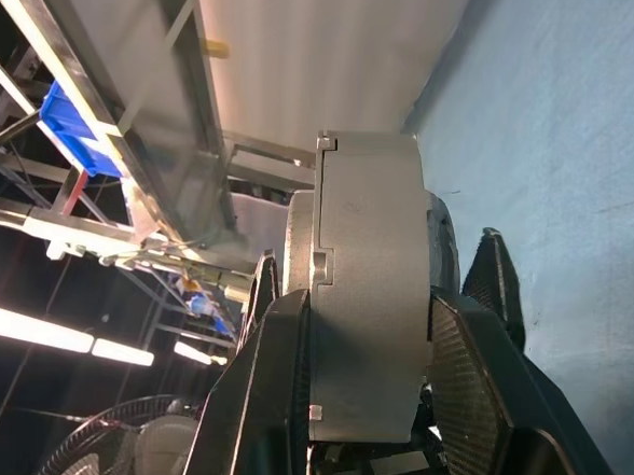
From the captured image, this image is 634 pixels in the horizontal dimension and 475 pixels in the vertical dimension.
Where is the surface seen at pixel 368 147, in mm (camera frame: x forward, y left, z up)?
(105, -13, 22)

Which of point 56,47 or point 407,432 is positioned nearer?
point 407,432

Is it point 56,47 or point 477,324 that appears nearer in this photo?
point 477,324

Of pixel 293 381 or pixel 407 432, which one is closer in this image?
pixel 293 381

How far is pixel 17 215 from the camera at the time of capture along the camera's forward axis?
0.886 meters

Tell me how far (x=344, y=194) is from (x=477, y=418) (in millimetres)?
53

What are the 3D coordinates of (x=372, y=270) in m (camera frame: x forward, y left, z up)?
(0.089, -0.012, -0.007)

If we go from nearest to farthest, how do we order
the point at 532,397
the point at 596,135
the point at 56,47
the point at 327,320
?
the point at 532,397 < the point at 327,320 < the point at 596,135 < the point at 56,47

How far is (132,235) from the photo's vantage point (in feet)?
2.997

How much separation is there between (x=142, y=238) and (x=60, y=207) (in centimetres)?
20.1

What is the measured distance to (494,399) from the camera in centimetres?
6.2

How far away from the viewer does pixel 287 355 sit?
70 millimetres

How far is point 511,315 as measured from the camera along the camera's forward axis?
0.114 metres

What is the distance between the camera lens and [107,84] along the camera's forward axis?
47.0 cm

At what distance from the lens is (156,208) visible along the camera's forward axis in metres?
0.794

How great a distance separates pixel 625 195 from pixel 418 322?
0.547 feet

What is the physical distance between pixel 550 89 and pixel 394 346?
277 millimetres

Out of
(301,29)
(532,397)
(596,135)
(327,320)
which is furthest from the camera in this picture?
(301,29)

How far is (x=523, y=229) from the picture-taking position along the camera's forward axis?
0.275 meters

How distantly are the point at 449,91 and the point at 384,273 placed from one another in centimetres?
54.3

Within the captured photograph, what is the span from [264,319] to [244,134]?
97.1cm

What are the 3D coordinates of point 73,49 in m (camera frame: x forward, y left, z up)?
(0.397, 0.228, 0.177)

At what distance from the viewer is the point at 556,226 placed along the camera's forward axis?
0.785 feet
